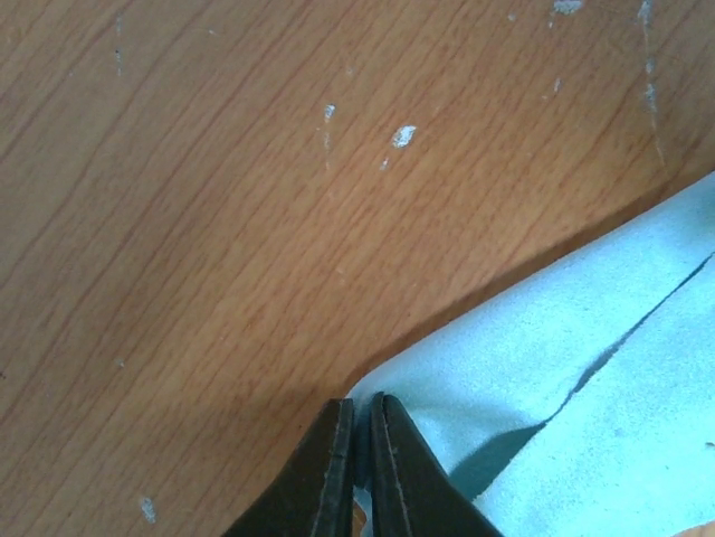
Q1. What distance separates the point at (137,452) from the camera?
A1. About 100 mm

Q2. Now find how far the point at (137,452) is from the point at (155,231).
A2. About 51 mm

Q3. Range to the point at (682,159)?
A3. About 98 mm

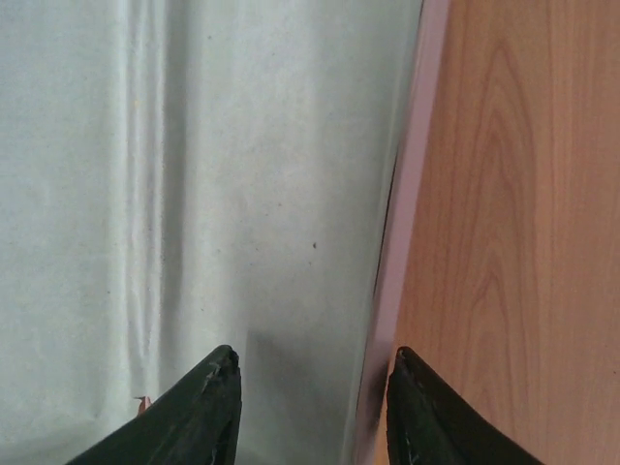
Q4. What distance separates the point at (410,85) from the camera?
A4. About 119 mm

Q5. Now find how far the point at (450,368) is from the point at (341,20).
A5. About 164 mm

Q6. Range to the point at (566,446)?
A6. About 254 mm

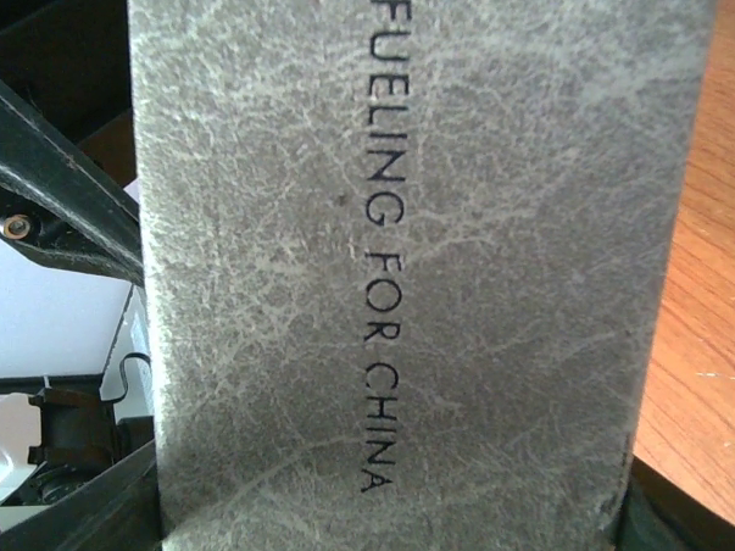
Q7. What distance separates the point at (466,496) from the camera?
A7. About 64 mm

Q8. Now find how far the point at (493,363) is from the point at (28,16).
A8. About 139 mm

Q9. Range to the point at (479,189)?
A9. About 56 mm

